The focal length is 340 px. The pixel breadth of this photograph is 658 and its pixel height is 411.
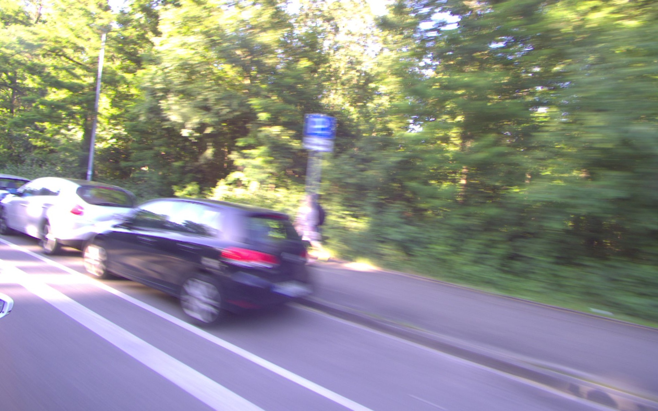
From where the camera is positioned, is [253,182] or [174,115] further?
[253,182]

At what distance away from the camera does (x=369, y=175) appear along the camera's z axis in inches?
448

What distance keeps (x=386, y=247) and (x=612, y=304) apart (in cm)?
487

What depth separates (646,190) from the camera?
22.4 ft

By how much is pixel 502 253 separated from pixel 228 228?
7.19 m

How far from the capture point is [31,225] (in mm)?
7148

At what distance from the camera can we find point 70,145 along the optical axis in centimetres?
1929

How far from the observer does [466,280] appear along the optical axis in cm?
820

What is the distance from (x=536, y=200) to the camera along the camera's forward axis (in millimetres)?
7090

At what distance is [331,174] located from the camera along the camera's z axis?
1120cm

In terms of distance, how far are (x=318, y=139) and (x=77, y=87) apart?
17.3 meters

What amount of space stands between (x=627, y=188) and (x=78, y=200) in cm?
1102

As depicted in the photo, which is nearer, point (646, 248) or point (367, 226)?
point (646, 248)

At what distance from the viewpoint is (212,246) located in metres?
4.04

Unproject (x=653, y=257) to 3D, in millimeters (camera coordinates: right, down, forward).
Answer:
(6857, 863, 7183)

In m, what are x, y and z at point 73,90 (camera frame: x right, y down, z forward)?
(-12.99, -6.04, 17.10)

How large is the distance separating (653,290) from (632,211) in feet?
5.95

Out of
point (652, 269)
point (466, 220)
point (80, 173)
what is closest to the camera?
point (652, 269)

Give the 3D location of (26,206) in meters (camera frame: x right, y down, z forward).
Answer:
(-6.68, -0.18, 7.44)

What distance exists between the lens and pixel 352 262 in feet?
29.8

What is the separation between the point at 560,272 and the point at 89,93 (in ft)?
69.5

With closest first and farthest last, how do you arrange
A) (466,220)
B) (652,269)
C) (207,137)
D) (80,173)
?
(652,269) < (466,220) < (207,137) < (80,173)

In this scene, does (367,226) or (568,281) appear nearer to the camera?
(568,281)
